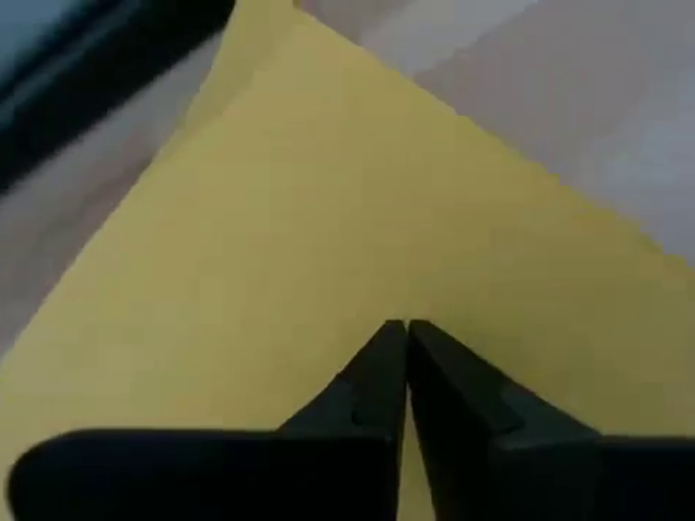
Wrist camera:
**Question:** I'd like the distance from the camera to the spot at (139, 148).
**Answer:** 15.9cm from the camera.

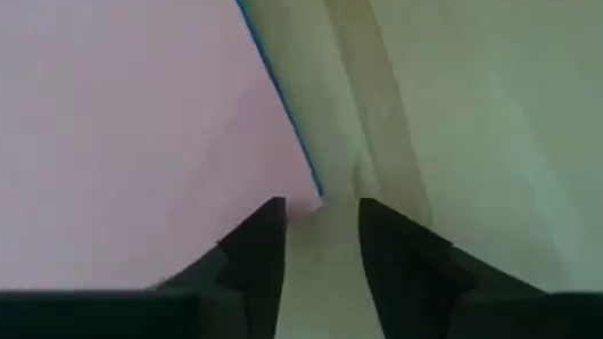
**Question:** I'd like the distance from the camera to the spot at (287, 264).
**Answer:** 11.4cm from the camera.

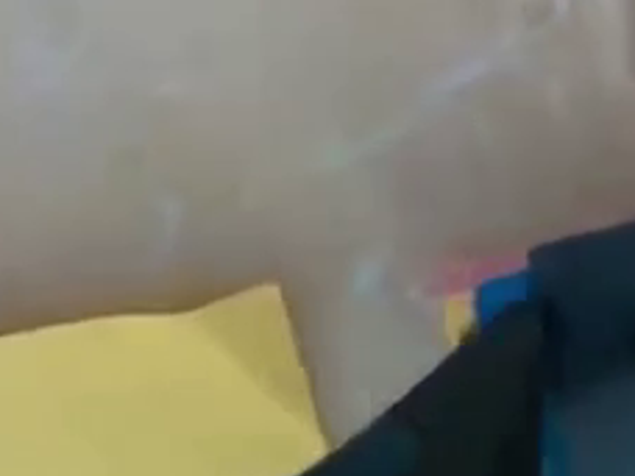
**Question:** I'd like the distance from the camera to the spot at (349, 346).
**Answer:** 12.1cm from the camera.

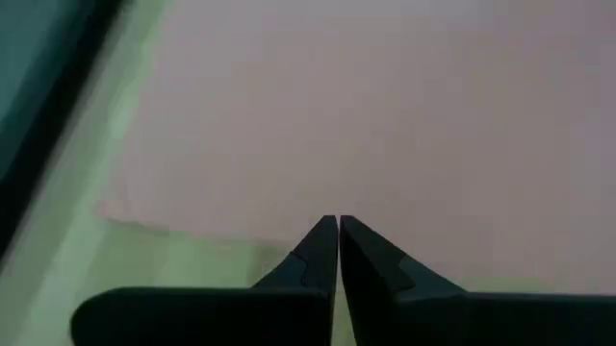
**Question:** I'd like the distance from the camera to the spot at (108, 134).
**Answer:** 18.6cm from the camera.

